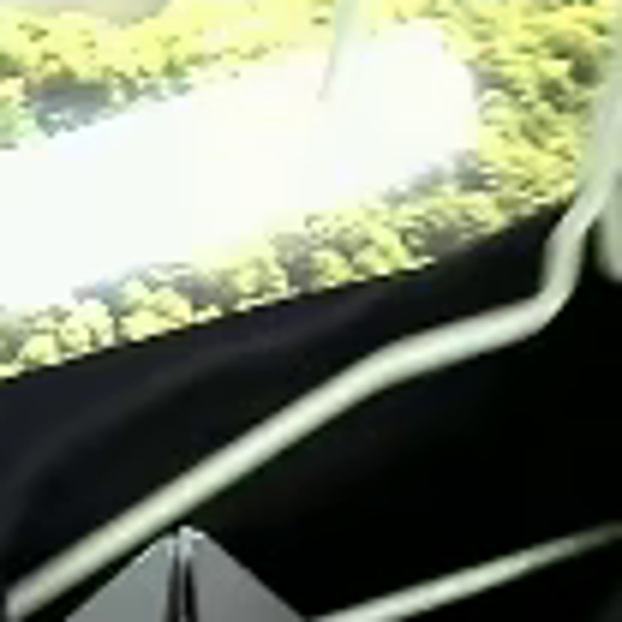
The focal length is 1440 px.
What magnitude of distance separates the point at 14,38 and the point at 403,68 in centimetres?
18.4

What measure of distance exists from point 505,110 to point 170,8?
0.545ft

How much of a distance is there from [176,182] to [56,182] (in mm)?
55

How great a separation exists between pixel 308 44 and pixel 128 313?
16.1 cm

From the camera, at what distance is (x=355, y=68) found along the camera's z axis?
27.35 inches

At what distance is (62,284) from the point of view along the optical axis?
2.072 feet

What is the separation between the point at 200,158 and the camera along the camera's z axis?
0.664 m

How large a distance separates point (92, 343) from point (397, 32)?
0.708 ft

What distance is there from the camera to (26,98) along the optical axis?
2.155 ft

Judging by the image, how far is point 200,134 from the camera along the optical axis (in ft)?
2.191

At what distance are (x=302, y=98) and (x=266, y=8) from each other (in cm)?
4.9

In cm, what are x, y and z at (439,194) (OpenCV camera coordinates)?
(5.9, -5.4, 68.3)

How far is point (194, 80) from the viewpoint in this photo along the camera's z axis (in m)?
0.676

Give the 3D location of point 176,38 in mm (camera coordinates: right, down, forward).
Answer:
(-63, -128, 681)

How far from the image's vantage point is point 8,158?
2.118ft

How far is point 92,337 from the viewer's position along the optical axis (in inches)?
24.68

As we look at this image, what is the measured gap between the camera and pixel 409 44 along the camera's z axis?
0.704 metres

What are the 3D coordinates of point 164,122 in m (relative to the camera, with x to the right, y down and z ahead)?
(-0.068, -0.087, 0.666)
